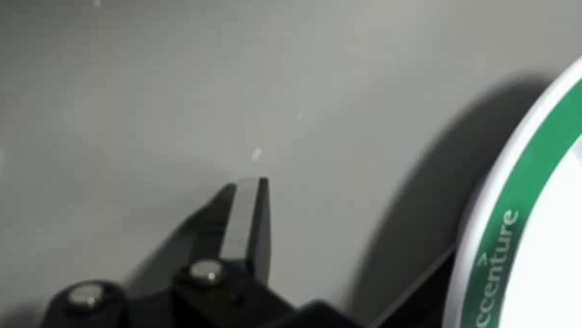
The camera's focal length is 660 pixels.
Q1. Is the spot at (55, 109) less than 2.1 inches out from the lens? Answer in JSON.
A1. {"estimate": false}

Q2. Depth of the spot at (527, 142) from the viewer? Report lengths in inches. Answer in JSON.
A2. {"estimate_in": 6.8}

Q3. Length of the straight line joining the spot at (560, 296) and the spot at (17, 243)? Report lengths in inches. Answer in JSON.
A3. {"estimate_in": 8.6}

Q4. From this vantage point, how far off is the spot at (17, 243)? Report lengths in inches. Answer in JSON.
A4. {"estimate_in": 5.0}

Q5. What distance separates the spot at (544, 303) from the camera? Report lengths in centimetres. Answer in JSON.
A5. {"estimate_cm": 26.9}

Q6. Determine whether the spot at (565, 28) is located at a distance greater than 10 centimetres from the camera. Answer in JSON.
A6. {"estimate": true}

